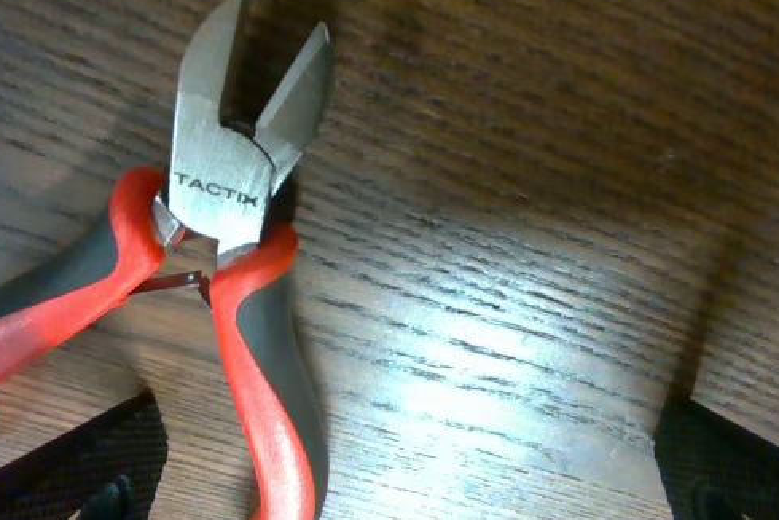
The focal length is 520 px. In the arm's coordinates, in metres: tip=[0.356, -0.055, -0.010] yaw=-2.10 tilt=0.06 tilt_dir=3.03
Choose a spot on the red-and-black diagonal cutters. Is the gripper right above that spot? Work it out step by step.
Red-and-black diagonal cutters: pixel (231, 208)
Where the gripper would land: (408, 415)
Offset right in the picture ≈ -0.023 m
Offset up in the picture ≈ 0.047 m
Picture right, in the arm's axes = (cos(yaw), sin(yaw)) = (cos(-2.10), sin(-2.10)) = (-0.505, -0.863)
Picture up, in the arm's axes = (-sin(yaw), cos(yaw)) = (0.863, -0.505)
Move = offset right × picture right + offset up × picture up = -0.023 × (-0.505, -0.863) + 0.047 × (0.863, -0.505) = (0.052, -0.004) m
Target = tip + move = (0.356, -0.055) + (0.052, -0.004) = (0.408, -0.059) m
Length of the move = √(0.052² + (-0.004)²) = 0.052 m
Lined up (within 0.02 m)? 0.052 ≥ 0.02, so no
